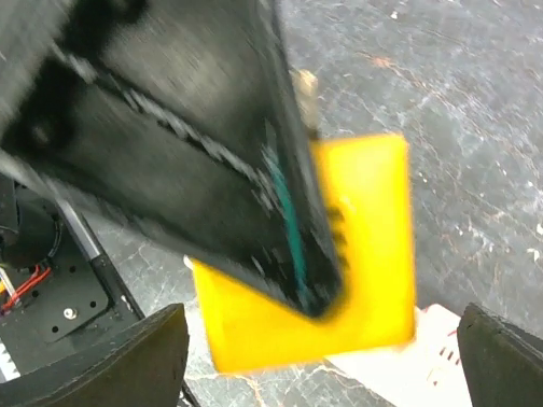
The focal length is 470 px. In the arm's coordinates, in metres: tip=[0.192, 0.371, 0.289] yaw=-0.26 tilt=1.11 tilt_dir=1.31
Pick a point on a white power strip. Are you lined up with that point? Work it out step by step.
White power strip: pixel (415, 372)
Going straight down, the gripper lands at: (323, 312)
Error right in the image ≈ 0.060 m
Error up in the image ≈ -0.022 m
Image right, in the arm's axes = (cos(yaw), sin(yaw)) = (cos(-0.26), sin(-0.26)) = (0.966, -0.257)
Image up, in the arm's axes = (-sin(yaw), cos(yaw)) = (0.257, 0.966)
Move = error right × image right + error up × image up = 0.060 × (0.966, -0.257) + (-0.022) × (0.257, 0.966) = (0.052, -0.037) m
Goal = tip + move = (0.192, 0.371) + (0.052, -0.037) = (0.244, 0.334) m
Distance to move = √(0.052² + (-0.037)²) = 0.064 m
Lined up (within 0.02 m)? 0.064 ≥ 0.02, so no
